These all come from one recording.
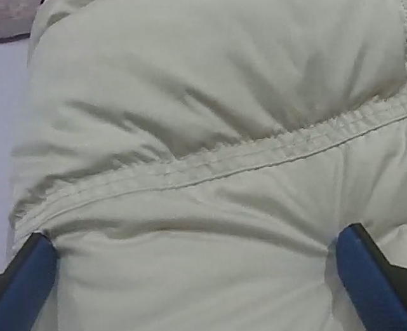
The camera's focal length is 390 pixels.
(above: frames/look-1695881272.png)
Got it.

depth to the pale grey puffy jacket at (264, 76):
11.2 centimetres.
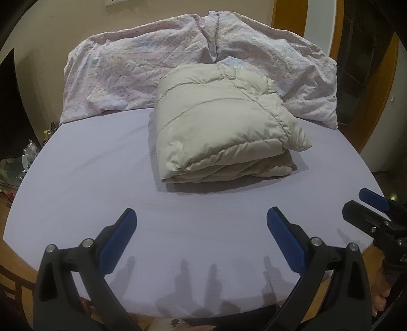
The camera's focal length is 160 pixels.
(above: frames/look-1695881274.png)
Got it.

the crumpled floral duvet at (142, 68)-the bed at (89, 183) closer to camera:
The bed.
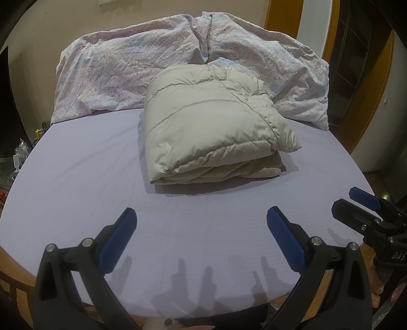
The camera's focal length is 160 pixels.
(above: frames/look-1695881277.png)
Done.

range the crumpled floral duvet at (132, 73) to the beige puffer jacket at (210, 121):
35.1 centimetres.
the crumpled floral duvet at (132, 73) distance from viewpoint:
37.8 centimetres.
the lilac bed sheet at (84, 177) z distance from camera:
22.5 centimetres.
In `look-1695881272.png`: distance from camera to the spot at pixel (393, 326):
7.7 centimetres.
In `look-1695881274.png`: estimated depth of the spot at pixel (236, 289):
13.6 centimetres.
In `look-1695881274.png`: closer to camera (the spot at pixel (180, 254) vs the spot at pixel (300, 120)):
The spot at pixel (180, 254).
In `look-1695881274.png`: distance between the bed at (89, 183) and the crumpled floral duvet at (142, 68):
36.2 centimetres.
